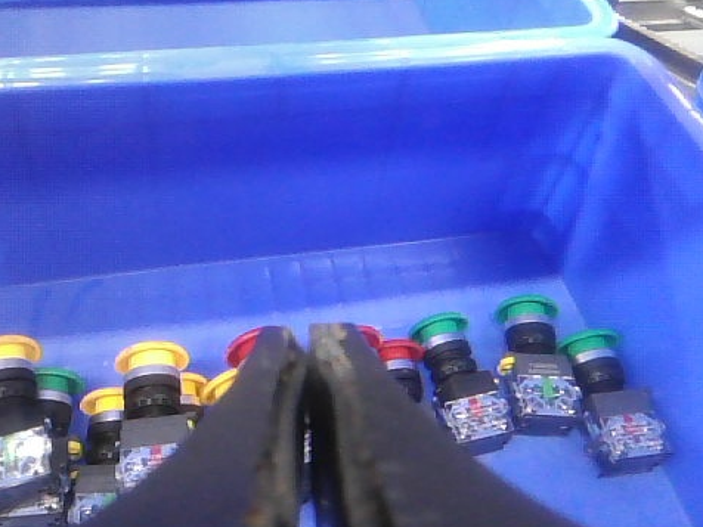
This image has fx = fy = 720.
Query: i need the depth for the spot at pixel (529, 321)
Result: It's about 0.446 metres away.
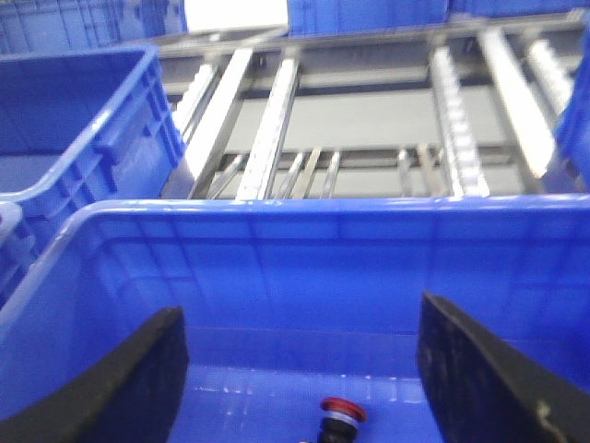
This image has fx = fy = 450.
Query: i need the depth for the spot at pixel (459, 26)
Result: It's about 0.910 metres away.
